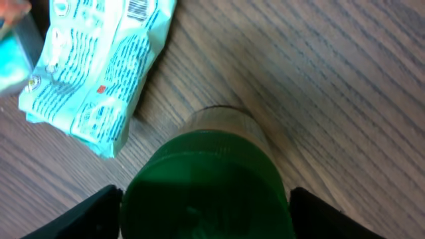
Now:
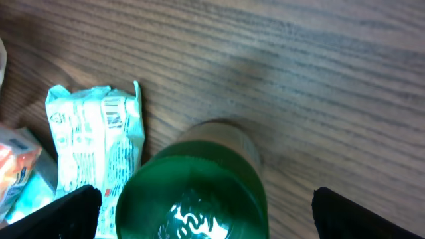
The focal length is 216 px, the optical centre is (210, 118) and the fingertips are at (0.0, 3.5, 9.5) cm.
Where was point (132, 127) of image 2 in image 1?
[157, 26]
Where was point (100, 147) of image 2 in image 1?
[109, 35]
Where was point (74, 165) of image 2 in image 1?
[67, 44]
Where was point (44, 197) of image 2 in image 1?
[16, 67]
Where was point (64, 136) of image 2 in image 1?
[67, 3]
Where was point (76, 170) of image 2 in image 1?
[68, 52]
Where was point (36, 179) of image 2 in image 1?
[13, 43]
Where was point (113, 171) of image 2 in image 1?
[116, 68]
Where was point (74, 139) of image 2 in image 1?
[79, 12]
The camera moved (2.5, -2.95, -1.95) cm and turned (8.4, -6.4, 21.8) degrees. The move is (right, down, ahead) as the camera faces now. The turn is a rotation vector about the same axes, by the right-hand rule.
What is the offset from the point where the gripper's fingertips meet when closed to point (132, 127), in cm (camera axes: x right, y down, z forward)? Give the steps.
Match in image 1: (157, 26)
Lens distortion: small
With the camera's turn undone = (157, 26) rotated by (-8.4, 6.4, -21.8) degrees = (161, 82)
Parallax in y = 82 - 127 = -45 px
Pixels from centre = 82 - 118 = -36 px
Depth = (focal length * move down - pixels from centre * move ahead) / parallax = (216 * (-2.95) - (-36) * (-1.95)) / (-45) = (-637.2 - 70.2) / (-45) = -707.4 / (-45) = 15.7 cm
Right of the camera = (x - centre x) * depth / focal length = (132 - 210) * 15.7 / 216 = -5.7 cm
Down from the camera = (y - centre y) * depth / focal length = (127 - 118) * 15.7 / 216 = 0.7 cm
Offset = (right, down, depth) - fingertips = (-5.7, 0.7, 15.7) - (0.0, 3.5, 9.5) = (-5.7, -2.8, 6.2) cm
Is that point where the fingertips would close? no
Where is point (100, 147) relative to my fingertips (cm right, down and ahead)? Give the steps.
Match in image 1: (109, 35)
Lens distortion: small
With the camera's turn undone = (109, 35) rotated by (-8.4, 6.4, -21.8) degrees = (123, 107)
Parallax in y = 107 - 147 = -40 px
Pixels from centre = 107 - 118 = -11 px
Depth = (focal length * move down - pixels from centre * move ahead) / parallax = (216 * (-2.95) - (-11) * (-1.95)) / (-40) = (-637.2 - 21.45) / (-40) = -658.65 / (-40) = 16.5 cm
Right of the camera = (x - centre x) * depth / focal length = (100 - 210) * 16.5 / 216 = -8.4 cm
Down from the camera = (y - centre y) * depth / focal length = (147 - 118) * 16.5 / 216 = 2.2 cm
Offset = (right, down, depth) - fingertips = (-8.4, 2.2, 16.5) - (0.0, 3.5, 9.5) = (-8.4, -1.3, 7.0) cm
Is that point where the fingertips would close? no
